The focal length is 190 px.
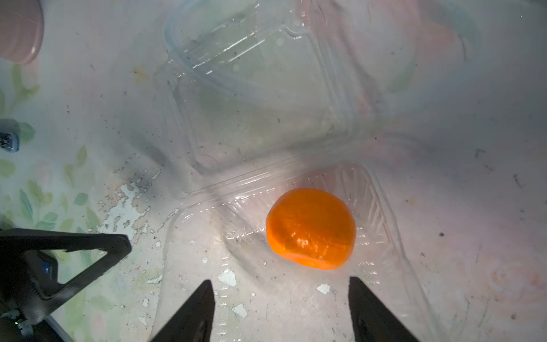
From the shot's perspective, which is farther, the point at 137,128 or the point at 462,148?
the point at 137,128

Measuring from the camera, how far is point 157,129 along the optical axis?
220 mm

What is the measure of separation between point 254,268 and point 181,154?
0.14 meters

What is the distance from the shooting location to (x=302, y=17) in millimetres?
172

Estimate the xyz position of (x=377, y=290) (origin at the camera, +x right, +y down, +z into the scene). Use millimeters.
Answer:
(91, 94, 170)

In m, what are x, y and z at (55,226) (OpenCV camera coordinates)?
(-0.316, 0.067, 0.276)

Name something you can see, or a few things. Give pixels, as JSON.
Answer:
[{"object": "clear box", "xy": [382, 201]}]

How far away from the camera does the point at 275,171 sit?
7.38 inches

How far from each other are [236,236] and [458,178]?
19.9 cm

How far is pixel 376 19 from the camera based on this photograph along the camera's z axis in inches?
6.18

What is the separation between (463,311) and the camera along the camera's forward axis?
154 mm

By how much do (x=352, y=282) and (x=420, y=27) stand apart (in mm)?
182

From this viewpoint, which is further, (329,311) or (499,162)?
(329,311)

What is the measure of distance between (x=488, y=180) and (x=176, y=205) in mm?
285

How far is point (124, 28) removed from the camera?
222 mm

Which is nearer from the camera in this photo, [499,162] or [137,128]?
[499,162]

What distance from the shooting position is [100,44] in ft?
0.76

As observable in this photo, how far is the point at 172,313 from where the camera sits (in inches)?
9.12
